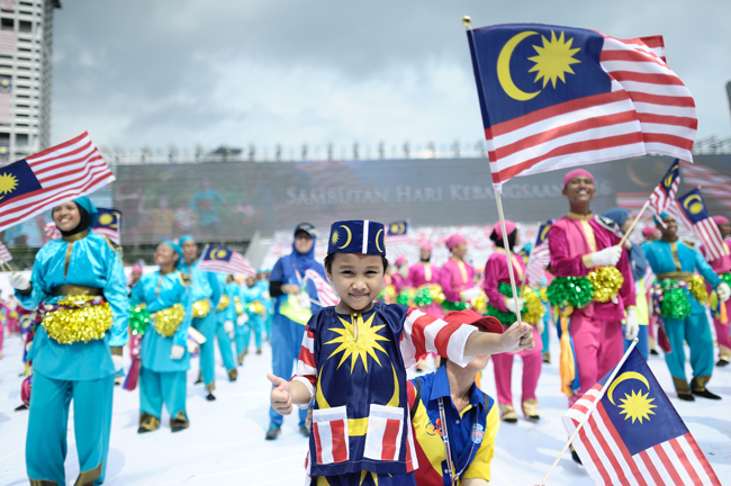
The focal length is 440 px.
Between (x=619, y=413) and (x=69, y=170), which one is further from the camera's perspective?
(x=69, y=170)

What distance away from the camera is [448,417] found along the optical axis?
2031 millimetres

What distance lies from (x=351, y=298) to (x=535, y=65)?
144 centimetres

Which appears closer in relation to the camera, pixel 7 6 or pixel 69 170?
pixel 69 170

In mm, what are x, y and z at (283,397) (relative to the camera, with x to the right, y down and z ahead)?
(-297, 563, 1591)

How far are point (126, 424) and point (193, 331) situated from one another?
52.5 inches

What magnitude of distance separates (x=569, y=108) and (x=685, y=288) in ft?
15.5

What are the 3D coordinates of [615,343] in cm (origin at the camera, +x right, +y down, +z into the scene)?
(210, 85, 367)

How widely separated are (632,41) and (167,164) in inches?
1529

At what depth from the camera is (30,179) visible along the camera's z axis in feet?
11.8

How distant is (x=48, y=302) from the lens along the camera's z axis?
10.9ft

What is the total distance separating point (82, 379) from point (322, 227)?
32888mm

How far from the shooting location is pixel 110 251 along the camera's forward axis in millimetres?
3555

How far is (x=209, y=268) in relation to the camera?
700 centimetres

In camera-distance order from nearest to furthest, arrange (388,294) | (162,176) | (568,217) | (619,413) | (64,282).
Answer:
(619,413) → (64,282) → (568,217) → (388,294) → (162,176)

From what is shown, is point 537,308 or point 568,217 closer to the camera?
point 568,217

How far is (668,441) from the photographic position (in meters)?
2.28

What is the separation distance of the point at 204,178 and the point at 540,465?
37181mm

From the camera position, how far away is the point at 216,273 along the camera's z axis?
24.5 feet

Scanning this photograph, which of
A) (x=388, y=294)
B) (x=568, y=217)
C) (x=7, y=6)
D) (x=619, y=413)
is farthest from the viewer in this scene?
(x=7, y=6)

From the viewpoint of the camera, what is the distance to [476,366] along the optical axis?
1935 millimetres

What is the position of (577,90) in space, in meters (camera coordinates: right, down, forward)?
(1.09, -0.78, 2.24)

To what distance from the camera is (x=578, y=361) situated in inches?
141
